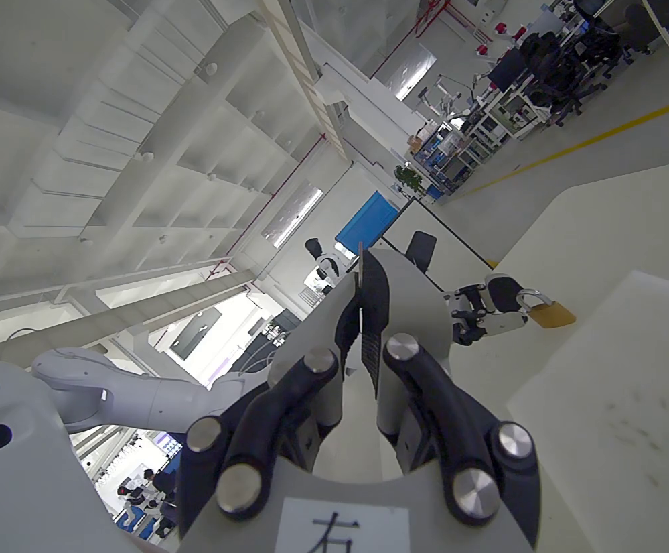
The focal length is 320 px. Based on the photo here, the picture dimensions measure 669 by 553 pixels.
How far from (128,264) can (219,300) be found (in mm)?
1699

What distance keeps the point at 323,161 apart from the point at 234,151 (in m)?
1.891

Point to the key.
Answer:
(361, 257)

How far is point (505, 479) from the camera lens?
0.218ft

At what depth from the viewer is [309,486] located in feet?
0.216

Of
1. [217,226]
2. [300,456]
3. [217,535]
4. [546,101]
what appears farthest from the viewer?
[217,226]

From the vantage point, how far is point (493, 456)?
71 mm

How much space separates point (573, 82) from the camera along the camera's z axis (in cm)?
348.2

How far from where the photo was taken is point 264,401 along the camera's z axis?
8.3cm

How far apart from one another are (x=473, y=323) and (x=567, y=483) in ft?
0.625

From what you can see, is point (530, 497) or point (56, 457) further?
point (56, 457)

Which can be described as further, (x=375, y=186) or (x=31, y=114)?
(x=375, y=186)

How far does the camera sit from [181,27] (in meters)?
2.548

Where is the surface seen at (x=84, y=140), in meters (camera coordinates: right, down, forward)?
(-2.070, -1.127, 2.565)

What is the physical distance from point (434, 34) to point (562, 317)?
754.6 centimetres

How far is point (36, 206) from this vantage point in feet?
8.715

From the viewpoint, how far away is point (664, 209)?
37.1cm

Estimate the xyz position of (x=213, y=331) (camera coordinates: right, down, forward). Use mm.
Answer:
(-2222, 989, 6002)
